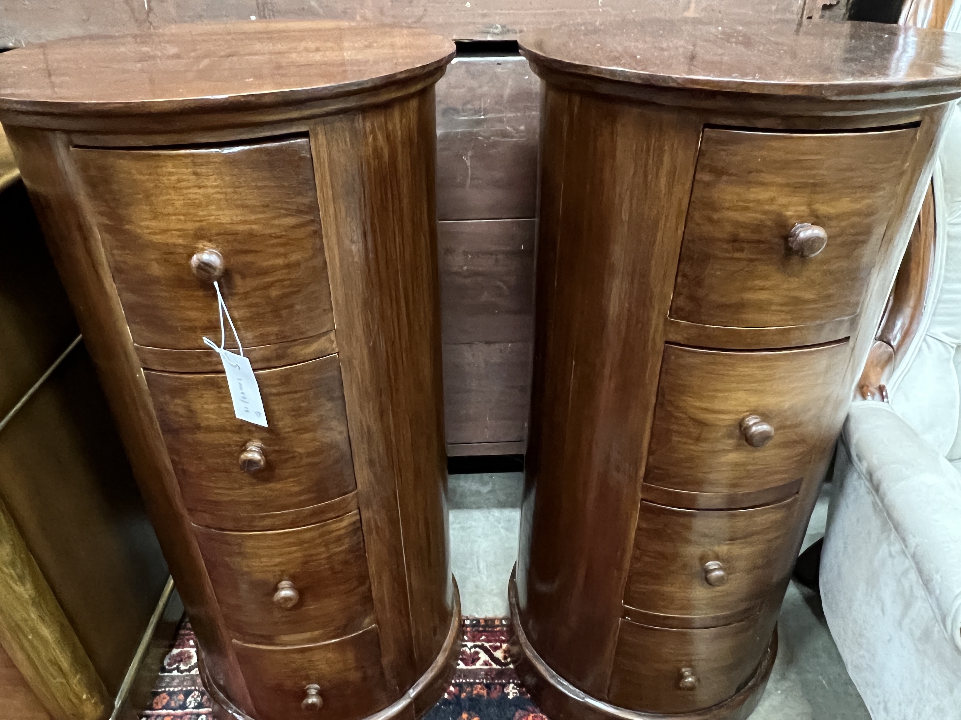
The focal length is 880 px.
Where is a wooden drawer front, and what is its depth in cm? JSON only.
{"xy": [221, 221], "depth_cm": 63.2}
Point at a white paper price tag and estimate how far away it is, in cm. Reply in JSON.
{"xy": [237, 373], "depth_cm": 68.7}
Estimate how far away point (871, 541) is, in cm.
80.0
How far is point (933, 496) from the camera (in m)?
0.736
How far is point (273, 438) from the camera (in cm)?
72.8
